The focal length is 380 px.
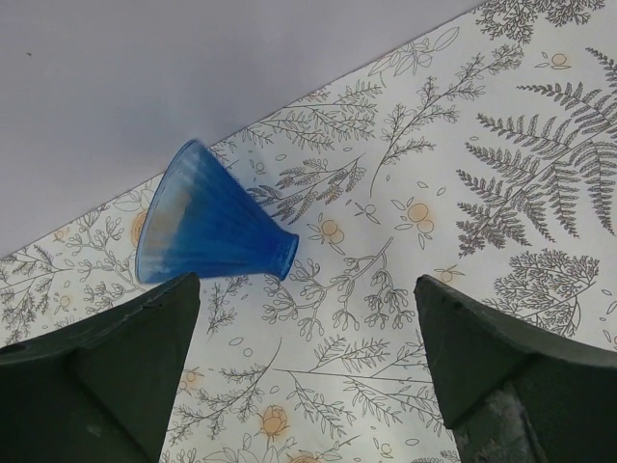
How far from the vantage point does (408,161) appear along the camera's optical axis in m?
0.244

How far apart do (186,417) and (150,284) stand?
0.323 ft

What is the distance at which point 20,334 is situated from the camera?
30.9 centimetres

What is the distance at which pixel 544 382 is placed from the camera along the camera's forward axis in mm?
67

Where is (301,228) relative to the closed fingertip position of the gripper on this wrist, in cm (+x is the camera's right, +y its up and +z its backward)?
(-0.4, 2.4, -10.8)

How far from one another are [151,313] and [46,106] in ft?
0.476

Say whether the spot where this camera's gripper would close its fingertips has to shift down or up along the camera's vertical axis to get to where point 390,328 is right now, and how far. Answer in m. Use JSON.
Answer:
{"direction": "down", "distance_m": 0.040}

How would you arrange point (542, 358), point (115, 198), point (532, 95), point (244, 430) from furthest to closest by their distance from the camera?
1. point (115, 198)
2. point (244, 430)
3. point (532, 95)
4. point (542, 358)

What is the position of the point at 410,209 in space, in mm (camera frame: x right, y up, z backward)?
(64, 16, -241)

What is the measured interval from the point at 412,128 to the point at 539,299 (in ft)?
0.425

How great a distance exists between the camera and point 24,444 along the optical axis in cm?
6.3

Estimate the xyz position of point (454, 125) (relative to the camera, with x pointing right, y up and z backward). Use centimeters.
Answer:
(9.2, 7.0, -23.9)

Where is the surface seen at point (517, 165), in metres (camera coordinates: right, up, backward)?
(0.126, 0.042, -0.227)

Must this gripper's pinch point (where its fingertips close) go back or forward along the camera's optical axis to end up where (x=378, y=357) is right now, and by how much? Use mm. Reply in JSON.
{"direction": "forward", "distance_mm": 88}

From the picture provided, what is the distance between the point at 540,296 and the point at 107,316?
0.223 metres

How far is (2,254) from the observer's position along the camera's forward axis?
1.040 ft

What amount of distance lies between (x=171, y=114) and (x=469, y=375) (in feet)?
0.705

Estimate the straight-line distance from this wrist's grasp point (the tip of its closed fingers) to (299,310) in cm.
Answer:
10.8

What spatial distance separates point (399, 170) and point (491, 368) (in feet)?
0.573

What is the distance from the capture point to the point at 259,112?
0.268 metres

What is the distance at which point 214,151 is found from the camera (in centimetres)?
28.0

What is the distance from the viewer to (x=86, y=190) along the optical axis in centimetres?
27.5

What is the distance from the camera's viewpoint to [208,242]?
0.820ft

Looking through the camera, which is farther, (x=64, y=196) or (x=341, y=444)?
(x=64, y=196)

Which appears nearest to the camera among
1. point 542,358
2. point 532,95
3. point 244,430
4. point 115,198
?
point 542,358

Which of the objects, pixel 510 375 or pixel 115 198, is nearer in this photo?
pixel 510 375
